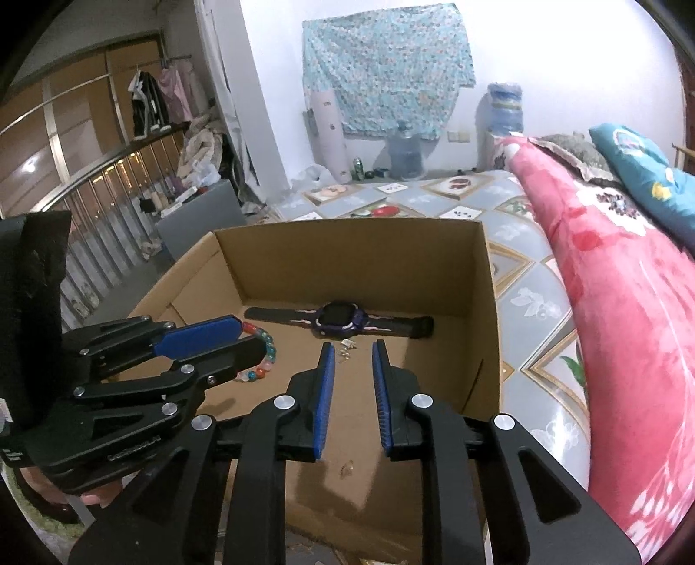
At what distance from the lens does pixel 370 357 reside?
0.25m

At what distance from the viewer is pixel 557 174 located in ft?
1.35

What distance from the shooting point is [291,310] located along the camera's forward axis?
312 mm

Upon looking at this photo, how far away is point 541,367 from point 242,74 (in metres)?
2.09

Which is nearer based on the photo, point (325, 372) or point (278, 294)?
point (325, 372)

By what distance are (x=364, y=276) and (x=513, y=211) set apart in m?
0.29

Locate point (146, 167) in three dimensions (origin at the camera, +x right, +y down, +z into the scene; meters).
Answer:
(-1.981, -1.117, 1.761)

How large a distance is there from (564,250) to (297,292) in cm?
36.9

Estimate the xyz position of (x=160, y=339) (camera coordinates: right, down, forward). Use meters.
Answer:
(-0.116, 0.032, 0.126)

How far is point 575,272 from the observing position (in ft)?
0.83

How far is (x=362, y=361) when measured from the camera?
0.807ft

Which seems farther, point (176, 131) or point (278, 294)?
point (176, 131)

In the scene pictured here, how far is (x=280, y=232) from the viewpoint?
26.2 cm

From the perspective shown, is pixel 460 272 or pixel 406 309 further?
pixel 406 309

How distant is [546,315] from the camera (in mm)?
219

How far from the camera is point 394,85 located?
62.12 inches

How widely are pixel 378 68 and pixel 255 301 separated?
2045mm
